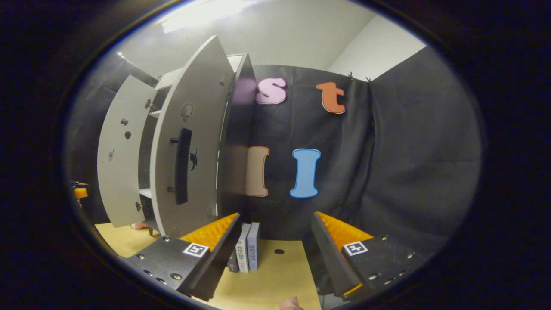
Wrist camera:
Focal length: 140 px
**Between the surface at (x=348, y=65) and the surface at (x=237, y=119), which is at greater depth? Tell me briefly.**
That would be the surface at (x=348, y=65).

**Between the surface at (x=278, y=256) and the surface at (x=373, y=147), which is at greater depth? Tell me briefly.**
That would be the surface at (x=373, y=147).

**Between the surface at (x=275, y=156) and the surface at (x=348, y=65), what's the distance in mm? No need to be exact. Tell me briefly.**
Around 1520 millimetres, point to point.

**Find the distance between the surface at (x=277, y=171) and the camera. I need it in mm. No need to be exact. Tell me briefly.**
It's about 773 millimetres away.

